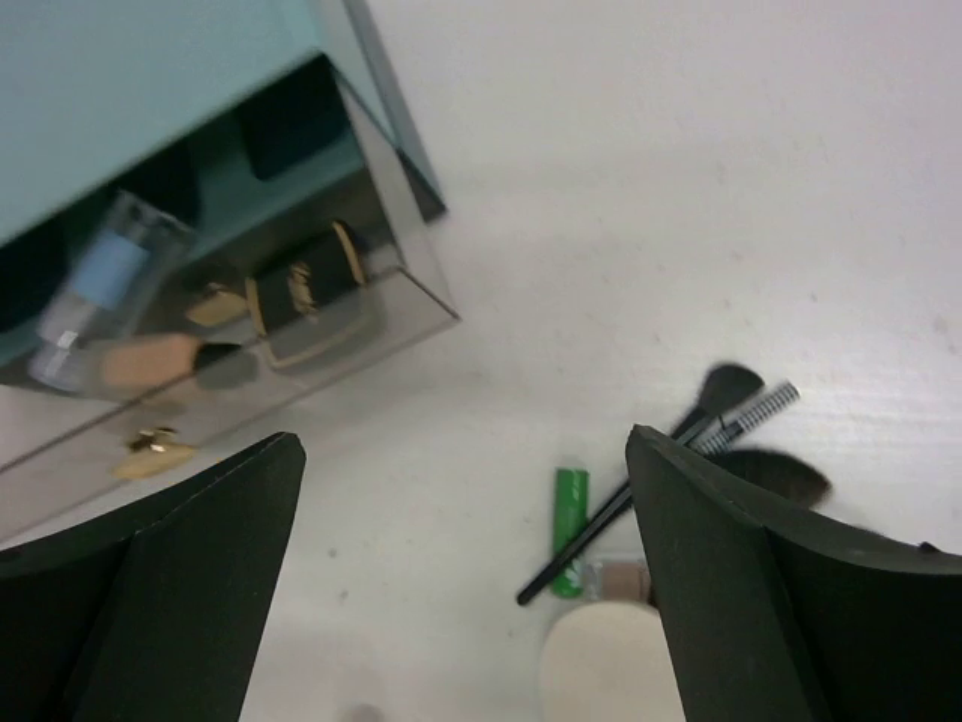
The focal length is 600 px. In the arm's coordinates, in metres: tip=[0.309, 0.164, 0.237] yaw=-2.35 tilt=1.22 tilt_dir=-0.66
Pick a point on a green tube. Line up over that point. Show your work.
Green tube: at (568, 480)
Spot straight below the gripper: (586, 508)
Gap right in the image: about -0.008 m
Gap up in the image: about 0.016 m
Image right, in the arm's axes = (cos(yaw), sin(yaw)) = (cos(-2.35), sin(-2.35)) = (-0.703, -0.711)
Image up, in the arm's axes = (-sin(yaw), cos(yaw)) = (0.711, -0.703)
Move = gap right * image right + gap up * image up = -0.008 * (-0.703, -0.711) + 0.016 * (0.711, -0.703) = (0.017, -0.006) m
New position = tip + move = (0.309, 0.164) + (0.017, -0.006) = (0.326, 0.158) m
Length of the move = sqrt(0.017^2 + (-0.006)^2) = 0.018 m
Lined up already (within 0.02 m)? 0.018 < 0.02, so yes
